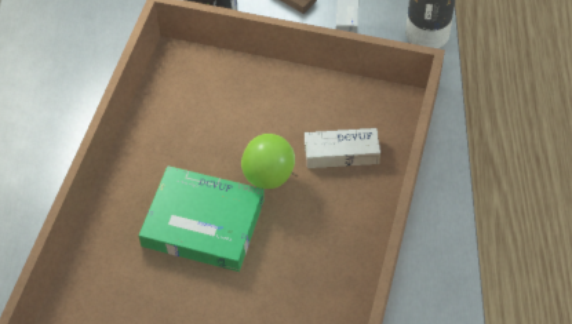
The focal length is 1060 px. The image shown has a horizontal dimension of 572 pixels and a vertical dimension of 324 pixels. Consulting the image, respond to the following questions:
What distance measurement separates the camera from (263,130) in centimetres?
137.3

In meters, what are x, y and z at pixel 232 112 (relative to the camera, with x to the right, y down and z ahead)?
(-0.071, -0.065, 1.389)

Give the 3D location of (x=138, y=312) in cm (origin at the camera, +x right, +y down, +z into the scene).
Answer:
(-17.2, 17.5, 123.3)

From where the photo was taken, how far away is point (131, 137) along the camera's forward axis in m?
1.370

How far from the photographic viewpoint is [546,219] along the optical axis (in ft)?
7.323

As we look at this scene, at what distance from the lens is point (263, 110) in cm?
139.0

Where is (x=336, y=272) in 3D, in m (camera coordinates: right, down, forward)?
(0.060, 0.130, 1.259)

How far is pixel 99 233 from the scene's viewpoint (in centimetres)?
129.1

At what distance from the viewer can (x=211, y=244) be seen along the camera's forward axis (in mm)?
1249

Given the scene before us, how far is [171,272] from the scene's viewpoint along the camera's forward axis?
4.137 ft

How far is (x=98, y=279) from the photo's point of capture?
1.257m

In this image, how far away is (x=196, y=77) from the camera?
1.422 meters
